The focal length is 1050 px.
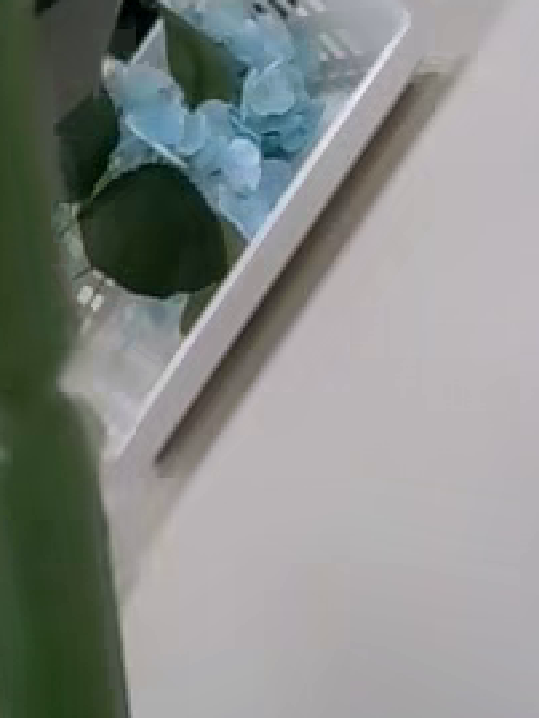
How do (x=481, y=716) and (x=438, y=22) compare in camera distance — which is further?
(x=438, y=22)

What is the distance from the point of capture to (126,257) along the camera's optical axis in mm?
677

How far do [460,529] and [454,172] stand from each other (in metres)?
0.230

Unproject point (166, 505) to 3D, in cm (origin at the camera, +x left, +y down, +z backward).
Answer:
(6.0, 8.5, -61.1)

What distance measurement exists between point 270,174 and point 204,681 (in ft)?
1.158

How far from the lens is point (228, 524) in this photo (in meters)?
0.549

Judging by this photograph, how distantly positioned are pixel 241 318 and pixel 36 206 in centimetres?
56.4

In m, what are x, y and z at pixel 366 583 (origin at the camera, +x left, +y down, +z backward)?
(-0.039, 0.091, -0.442)

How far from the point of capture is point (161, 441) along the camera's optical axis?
2.024 feet

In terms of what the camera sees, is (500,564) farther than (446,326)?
No

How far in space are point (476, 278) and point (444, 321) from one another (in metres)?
0.025

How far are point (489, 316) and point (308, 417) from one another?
4.48 inches

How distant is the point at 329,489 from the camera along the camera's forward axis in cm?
49.9

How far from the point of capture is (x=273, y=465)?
1.795 feet

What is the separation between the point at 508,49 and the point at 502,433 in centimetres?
27.5

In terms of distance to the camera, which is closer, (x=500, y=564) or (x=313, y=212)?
(x=500, y=564)

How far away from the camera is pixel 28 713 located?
6.4 cm

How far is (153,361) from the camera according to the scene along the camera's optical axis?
725 mm

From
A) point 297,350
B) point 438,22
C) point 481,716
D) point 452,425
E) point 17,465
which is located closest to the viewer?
point 17,465

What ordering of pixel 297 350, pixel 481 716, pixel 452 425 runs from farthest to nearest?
pixel 297 350 → pixel 452 425 → pixel 481 716

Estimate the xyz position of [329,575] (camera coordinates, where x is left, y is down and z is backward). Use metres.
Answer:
(-0.025, 0.093, -0.463)

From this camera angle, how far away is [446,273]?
0.526 metres

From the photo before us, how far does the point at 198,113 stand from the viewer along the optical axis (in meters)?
0.689
